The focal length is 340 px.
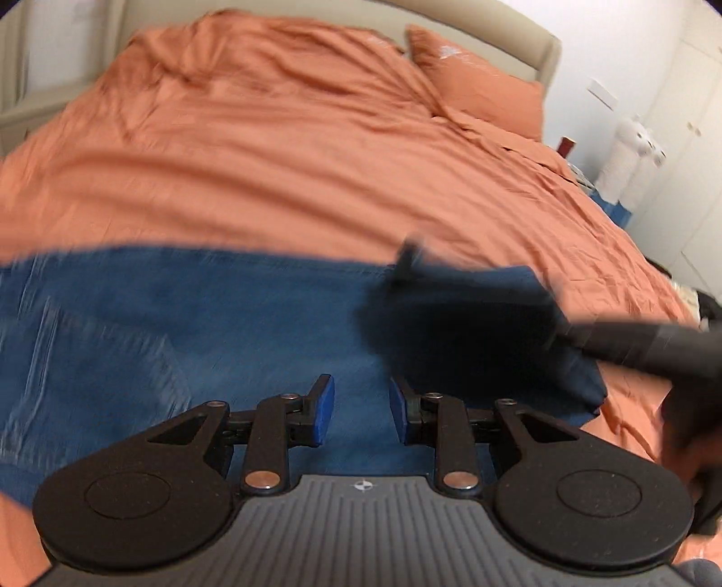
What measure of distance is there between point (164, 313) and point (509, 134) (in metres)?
1.19

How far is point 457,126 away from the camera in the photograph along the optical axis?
847 millimetres

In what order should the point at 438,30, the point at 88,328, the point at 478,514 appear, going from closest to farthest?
the point at 478,514
the point at 88,328
the point at 438,30

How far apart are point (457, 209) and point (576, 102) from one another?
5.723ft

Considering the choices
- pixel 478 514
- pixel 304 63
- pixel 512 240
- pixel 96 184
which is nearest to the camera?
pixel 478 514

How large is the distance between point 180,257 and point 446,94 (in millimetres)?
1091

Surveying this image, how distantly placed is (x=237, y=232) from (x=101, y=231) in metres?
0.15

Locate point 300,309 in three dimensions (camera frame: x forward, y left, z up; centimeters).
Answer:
(28.3, 5.3, -0.7)

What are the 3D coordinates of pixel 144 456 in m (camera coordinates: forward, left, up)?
(0.058, 0.050, -0.036)

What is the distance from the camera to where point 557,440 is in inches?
2.89

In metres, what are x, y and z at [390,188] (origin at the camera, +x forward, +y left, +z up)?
(0.484, -0.042, 0.170)

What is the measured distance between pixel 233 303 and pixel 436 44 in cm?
119.4

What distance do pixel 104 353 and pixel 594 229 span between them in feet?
3.12

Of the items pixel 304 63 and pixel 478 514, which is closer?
pixel 478 514

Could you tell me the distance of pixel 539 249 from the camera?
0.51m

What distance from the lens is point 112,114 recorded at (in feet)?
1.41

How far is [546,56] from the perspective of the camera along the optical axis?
1.10m

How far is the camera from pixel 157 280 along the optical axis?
0.23 m

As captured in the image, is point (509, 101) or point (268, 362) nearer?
point (268, 362)

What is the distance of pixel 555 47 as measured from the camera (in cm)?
105.2

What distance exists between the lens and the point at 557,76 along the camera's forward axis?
4.137 ft

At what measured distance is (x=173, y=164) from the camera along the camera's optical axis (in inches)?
13.82

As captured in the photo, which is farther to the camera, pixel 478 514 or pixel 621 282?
pixel 621 282
